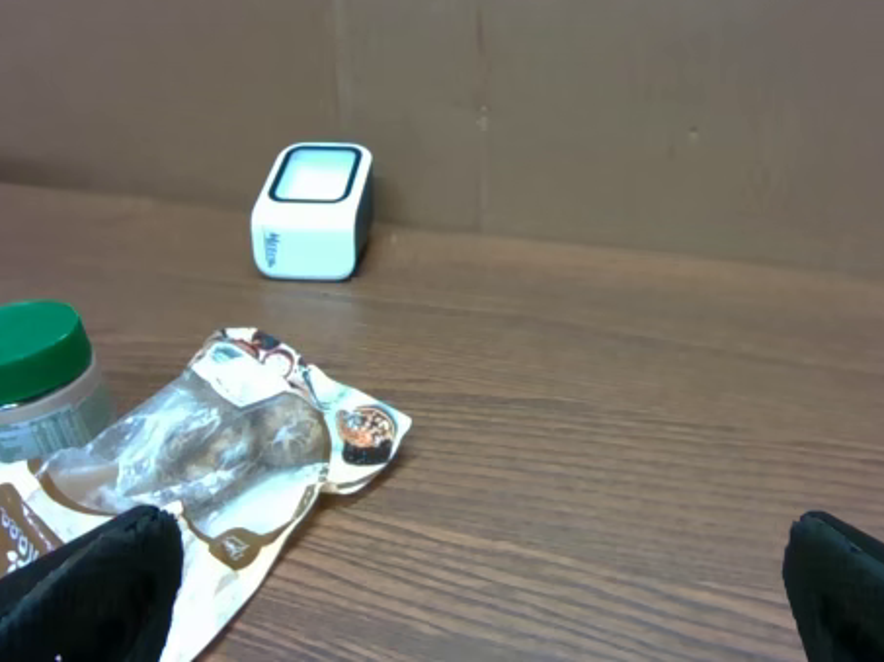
Tell me: which way should the gripper move sideways to avoid the packet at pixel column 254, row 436, left or right? Return JSON. -> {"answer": "right"}
Which side of the frame should the round green lid be slid toward to align with the gripper? Return JSON. -> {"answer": "right"}
